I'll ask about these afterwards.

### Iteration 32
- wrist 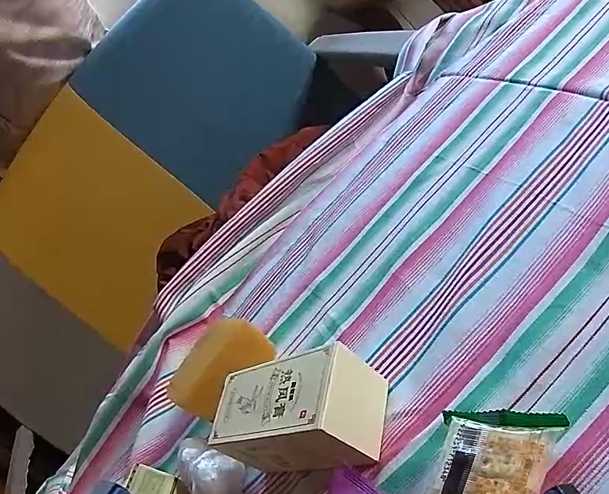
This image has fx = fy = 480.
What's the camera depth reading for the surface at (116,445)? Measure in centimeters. 46.3

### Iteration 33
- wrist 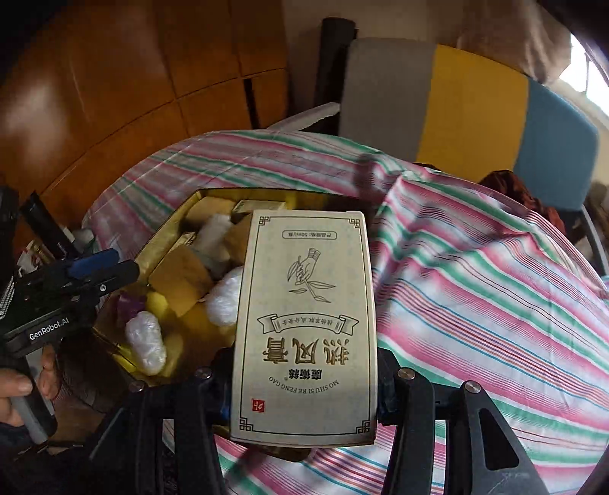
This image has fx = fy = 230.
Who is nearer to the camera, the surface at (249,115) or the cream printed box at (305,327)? cream printed box at (305,327)
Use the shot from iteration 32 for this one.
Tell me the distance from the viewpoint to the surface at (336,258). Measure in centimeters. 38.9
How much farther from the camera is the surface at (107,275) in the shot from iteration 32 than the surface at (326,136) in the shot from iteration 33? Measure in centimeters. 48.9
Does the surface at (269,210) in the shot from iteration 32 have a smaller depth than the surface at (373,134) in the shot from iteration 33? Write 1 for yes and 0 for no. 1
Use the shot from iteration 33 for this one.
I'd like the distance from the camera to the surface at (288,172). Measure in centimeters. 42.8
